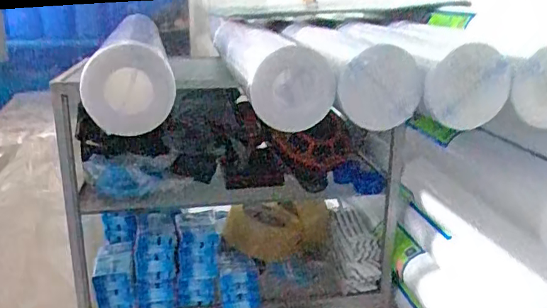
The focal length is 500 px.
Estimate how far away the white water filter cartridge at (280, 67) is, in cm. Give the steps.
Endpoints: (210, 35), (336, 94)
Actual size ≈ 13.4 cm
Apparent size = √((336 − 210)² + (94 − 35)²) = 139 px
Distance = focal length × actual size ÷ apparent size = 500 × 13.4 ÷ 139 = 48.2 cm
